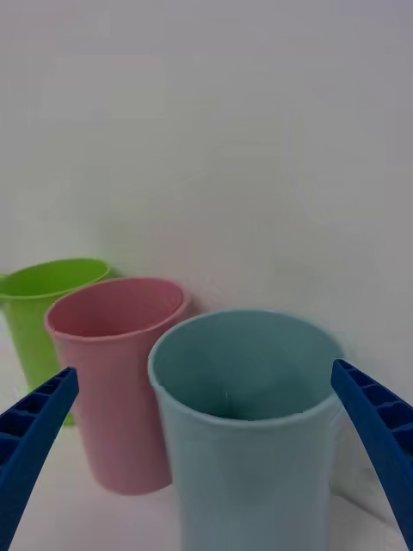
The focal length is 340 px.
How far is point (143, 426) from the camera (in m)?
0.37
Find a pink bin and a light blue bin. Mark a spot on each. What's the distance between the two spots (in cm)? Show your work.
Pink bin: at (109, 337), depth ≈ 31.8 cm
Light blue bin: at (234, 394), depth ≈ 38.5 cm
Difference in the image plane ≈ 14.5 cm
Depth difference = 38.5 - 31.8 = 6.7 cm
Straight-line distance = sqrt(difference in the image plane^2 + depth difference^2) = sqrt(14.5^2 + 6.7^2) = 16.0 cm
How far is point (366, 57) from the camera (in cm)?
25.0
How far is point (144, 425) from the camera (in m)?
0.37
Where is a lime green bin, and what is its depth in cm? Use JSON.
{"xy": [25, 299], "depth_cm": 42.8}
